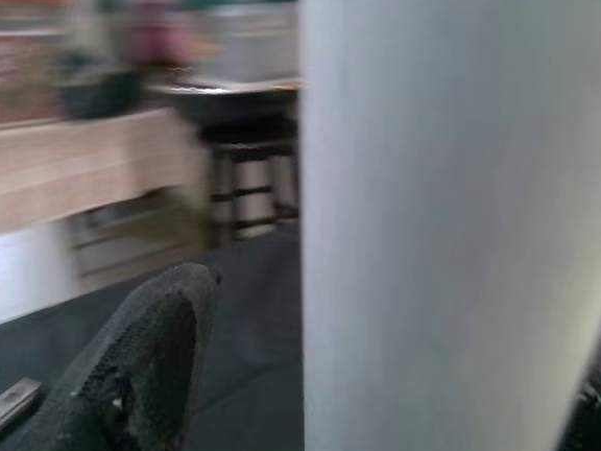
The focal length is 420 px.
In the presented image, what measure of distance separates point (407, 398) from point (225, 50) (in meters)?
0.872

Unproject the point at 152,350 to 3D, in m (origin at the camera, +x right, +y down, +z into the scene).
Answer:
(-0.024, 0.020, 0.067)

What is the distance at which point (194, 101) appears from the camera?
2.805 feet

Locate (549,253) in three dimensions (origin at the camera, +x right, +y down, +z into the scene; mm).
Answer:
(32, 4, 53)

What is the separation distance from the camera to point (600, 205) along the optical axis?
52 mm

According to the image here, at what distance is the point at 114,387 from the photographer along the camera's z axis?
6.0 cm

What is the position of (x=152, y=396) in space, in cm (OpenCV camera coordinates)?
(-2.3, 2.7, 6.6)

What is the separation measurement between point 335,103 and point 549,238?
3.2 centimetres

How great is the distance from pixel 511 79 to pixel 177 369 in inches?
2.63

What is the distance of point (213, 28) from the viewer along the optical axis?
83.6cm

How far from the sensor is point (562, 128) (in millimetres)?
48

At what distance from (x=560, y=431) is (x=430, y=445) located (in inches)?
0.75

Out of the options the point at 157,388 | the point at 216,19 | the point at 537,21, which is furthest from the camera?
the point at 216,19

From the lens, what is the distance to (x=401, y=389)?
0.061 metres

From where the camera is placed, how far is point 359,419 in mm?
65

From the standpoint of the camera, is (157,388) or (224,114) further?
(224,114)

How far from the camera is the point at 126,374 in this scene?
0.062 meters

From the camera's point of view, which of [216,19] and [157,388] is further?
[216,19]

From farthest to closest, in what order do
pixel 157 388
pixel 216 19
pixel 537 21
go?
pixel 216 19 → pixel 157 388 → pixel 537 21

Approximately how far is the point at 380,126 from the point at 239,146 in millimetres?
856

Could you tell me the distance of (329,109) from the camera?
0.180ft
